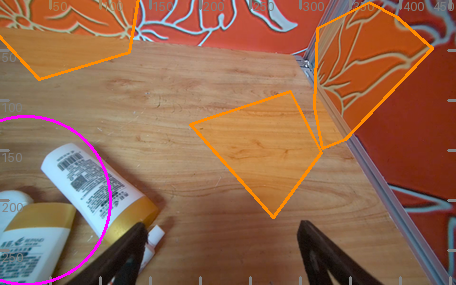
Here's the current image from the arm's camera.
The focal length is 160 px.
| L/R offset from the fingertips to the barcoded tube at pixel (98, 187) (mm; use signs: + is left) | 114 |
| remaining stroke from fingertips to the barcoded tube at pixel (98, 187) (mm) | 48 |
